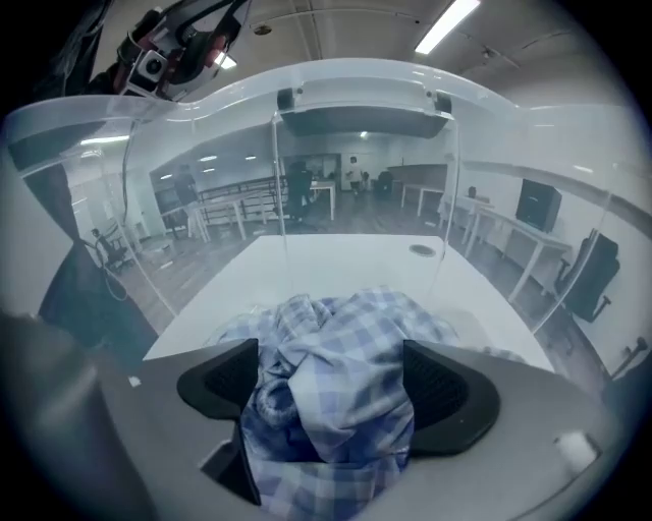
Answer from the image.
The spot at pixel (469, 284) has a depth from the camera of 28 centimeters.
